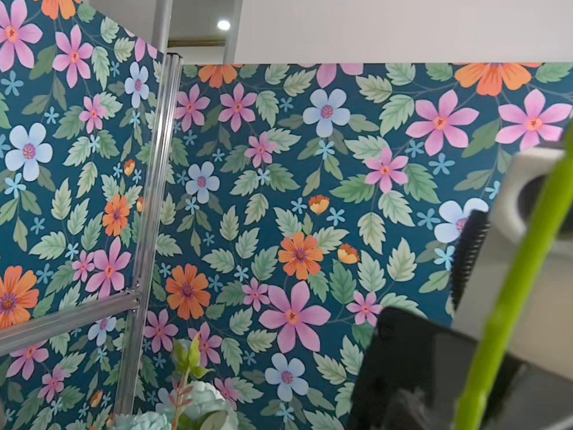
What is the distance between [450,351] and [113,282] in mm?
816

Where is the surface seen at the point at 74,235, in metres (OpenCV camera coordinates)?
(-0.411, 0.040, 0.691)

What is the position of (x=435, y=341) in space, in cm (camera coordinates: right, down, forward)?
(5.6, 4.6, 17.6)

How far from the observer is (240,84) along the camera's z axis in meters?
0.86

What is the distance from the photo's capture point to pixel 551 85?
0.71 metres

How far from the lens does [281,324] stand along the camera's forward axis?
85.6cm

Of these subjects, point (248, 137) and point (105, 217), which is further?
point (248, 137)

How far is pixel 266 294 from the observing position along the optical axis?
2.825 ft

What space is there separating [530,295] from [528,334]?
1.3 centimetres

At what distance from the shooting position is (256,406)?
2.879 ft

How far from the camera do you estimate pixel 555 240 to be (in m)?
0.16

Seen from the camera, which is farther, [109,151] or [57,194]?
[109,151]

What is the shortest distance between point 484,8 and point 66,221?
86.8 centimetres

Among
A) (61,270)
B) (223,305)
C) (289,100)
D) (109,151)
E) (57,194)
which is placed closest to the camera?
(57,194)

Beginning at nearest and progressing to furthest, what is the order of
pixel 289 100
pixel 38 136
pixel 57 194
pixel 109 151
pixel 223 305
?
pixel 38 136 < pixel 57 194 < pixel 109 151 < pixel 289 100 < pixel 223 305

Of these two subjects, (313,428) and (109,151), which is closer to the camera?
(109,151)

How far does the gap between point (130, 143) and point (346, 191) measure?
1.529 ft

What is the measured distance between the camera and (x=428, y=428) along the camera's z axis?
0.09 metres

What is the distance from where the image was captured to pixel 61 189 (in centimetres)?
64.0

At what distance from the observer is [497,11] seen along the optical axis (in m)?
0.80

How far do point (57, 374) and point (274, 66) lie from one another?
2.437 feet

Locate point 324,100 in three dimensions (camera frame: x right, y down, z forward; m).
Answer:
(0.069, -0.216, 0.804)

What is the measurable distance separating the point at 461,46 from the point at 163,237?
0.73 meters
